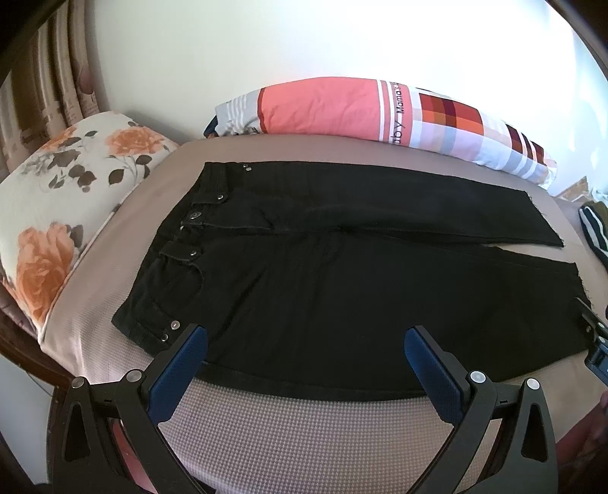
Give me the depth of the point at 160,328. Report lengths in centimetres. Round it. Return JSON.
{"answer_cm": 20}
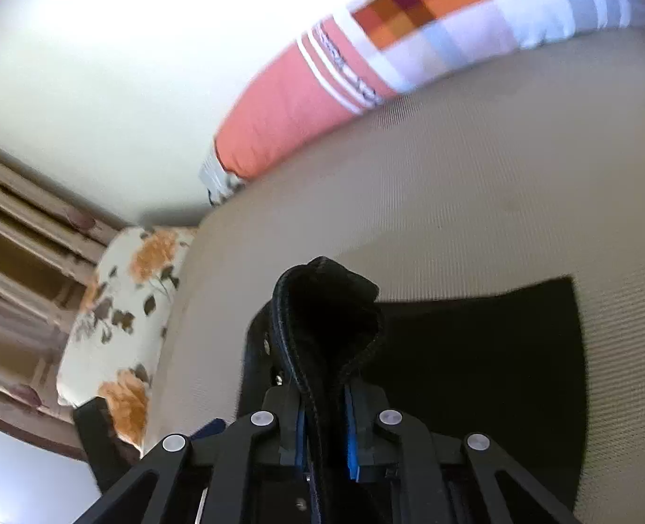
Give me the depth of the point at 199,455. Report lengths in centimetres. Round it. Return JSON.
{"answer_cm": 6}
